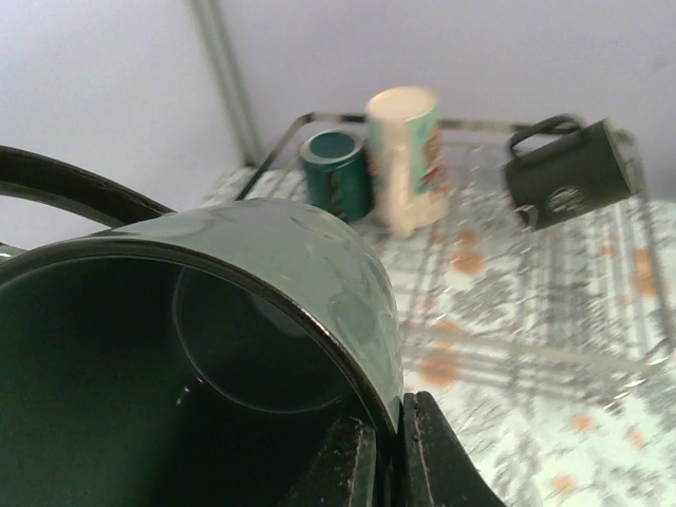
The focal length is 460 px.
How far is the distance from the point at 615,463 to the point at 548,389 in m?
0.077

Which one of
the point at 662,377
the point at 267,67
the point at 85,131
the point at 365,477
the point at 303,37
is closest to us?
the point at 365,477

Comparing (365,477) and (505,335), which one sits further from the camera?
(505,335)

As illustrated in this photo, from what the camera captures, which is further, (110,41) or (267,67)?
(267,67)

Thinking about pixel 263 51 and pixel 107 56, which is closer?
pixel 107 56

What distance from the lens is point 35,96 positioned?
17.50 inches

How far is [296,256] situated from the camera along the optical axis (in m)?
0.099

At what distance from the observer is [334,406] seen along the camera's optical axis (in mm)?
152

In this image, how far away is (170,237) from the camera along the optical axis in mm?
80

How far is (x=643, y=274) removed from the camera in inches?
18.68

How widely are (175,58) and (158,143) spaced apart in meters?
0.112

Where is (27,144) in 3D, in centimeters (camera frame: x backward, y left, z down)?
(-44.5, 28.4, -10.1)

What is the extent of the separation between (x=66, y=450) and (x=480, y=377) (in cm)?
36.9

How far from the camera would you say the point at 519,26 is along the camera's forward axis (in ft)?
1.721

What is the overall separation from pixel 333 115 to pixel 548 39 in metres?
0.308

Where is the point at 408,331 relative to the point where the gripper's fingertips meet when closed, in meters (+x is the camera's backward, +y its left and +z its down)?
(-0.378, -0.063, 0.047)

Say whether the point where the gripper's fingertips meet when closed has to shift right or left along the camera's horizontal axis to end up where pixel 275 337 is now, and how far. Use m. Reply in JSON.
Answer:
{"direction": "left", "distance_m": 0.031}

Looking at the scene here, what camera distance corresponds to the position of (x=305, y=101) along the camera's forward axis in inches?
27.17

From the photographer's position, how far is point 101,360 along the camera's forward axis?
0.427 feet

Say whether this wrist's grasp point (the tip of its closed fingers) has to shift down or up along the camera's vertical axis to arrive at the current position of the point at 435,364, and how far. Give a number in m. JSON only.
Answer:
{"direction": "down", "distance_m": 0.074}

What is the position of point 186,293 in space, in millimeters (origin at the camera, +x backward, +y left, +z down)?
(-150, 48, 13)

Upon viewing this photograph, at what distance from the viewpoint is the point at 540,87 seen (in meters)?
0.564

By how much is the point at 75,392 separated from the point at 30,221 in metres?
0.404

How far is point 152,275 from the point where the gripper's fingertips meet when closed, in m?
0.080

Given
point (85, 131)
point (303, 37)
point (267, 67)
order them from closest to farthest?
1. point (85, 131)
2. point (303, 37)
3. point (267, 67)

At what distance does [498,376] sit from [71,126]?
19.26 inches

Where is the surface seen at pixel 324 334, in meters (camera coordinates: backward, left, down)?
(-0.075, 0.002, 0.013)
